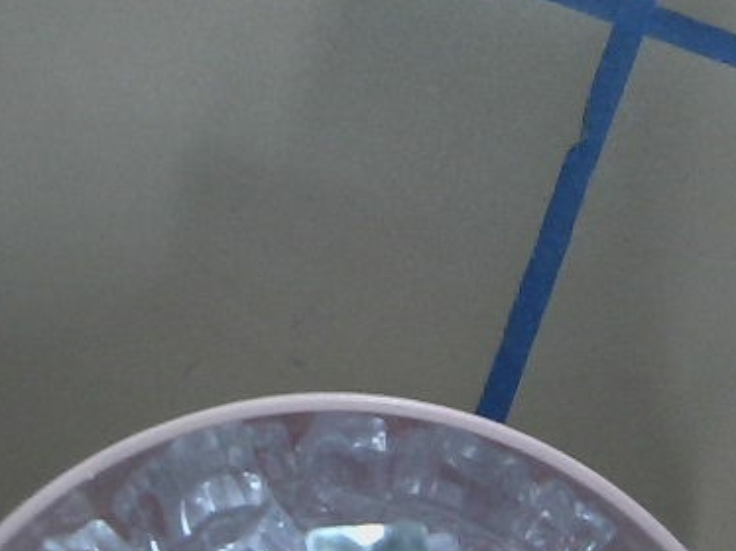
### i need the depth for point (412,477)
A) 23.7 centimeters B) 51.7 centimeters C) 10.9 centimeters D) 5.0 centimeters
A)

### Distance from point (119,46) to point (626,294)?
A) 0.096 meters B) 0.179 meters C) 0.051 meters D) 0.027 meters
B)

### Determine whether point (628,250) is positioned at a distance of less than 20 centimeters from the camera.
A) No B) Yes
A)

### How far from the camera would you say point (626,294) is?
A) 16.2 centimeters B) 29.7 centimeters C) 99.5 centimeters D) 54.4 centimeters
B)

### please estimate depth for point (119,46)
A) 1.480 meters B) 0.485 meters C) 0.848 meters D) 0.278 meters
D)

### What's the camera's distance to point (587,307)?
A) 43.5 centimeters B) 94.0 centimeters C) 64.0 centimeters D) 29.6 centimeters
D)

